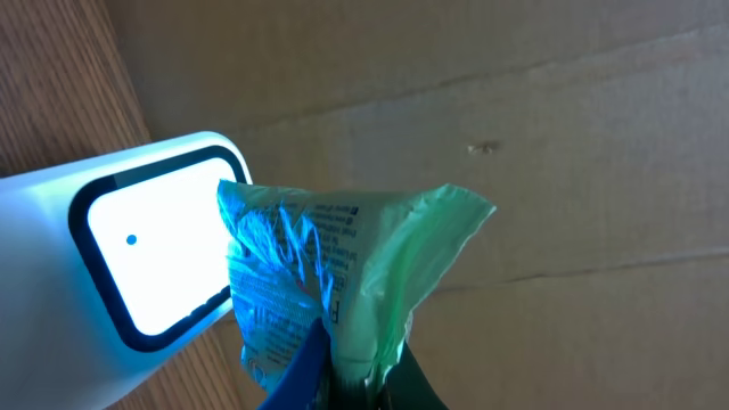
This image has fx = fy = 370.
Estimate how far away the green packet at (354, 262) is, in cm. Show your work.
Actual span ≈ 4.2 cm
Edges: (353, 385), (356, 192)
Span in pixels = √((356 − 353)² + (385 − 192)²) = 193 px
Distance = focal length × actual span / span in pixels = 370 × 4.2 / 193 = 8.1 cm
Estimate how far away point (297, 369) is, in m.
0.07
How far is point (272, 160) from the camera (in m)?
0.26
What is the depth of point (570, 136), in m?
0.23
